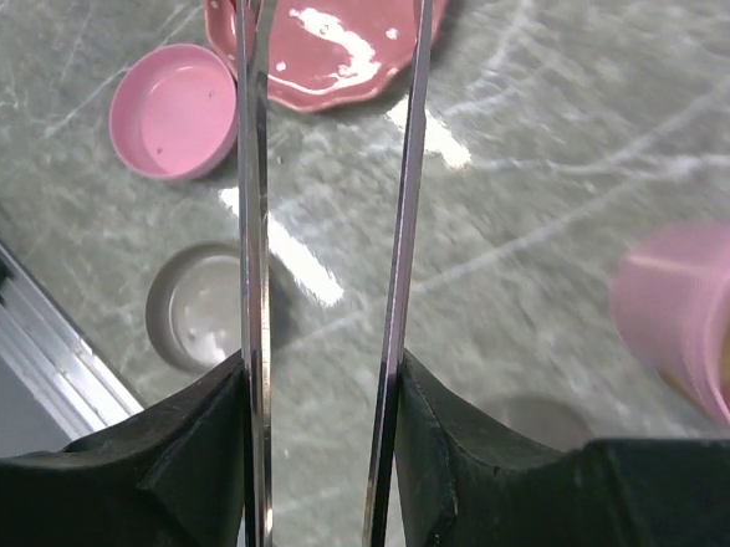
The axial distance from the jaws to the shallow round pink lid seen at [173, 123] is 11.4 inches.
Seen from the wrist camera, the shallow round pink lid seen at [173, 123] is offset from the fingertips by 5.4 inches left.
